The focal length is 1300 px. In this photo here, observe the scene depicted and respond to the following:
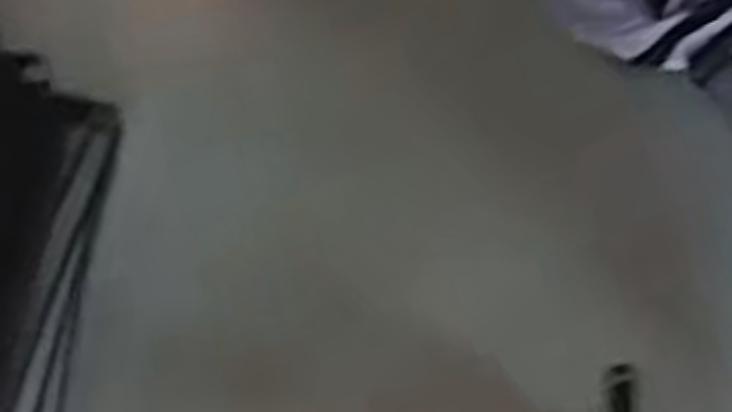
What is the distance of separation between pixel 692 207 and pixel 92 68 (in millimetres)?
416

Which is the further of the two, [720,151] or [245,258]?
[720,151]

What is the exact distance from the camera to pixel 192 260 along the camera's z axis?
2.500ft

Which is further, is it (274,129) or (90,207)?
(274,129)

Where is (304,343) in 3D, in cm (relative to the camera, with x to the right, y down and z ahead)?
(-3.6, 7.9, 75.0)

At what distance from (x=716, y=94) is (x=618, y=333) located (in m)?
0.189

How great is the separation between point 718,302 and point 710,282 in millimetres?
16

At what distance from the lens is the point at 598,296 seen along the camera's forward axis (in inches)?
33.72

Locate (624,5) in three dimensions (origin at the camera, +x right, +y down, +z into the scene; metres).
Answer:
(0.177, -0.139, 0.915)

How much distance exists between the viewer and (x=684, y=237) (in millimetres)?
857

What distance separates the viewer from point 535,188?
0.910m

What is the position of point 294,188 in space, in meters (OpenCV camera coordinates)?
(-0.047, -0.011, 0.851)

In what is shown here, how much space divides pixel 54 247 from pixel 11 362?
80 mm

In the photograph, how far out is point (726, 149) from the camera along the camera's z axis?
0.888 m

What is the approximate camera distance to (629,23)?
2.991 feet

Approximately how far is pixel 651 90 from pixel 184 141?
0.323m

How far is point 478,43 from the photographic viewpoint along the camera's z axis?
3.096ft

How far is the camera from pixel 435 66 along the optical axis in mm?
949

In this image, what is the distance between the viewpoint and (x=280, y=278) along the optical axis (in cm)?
78.4
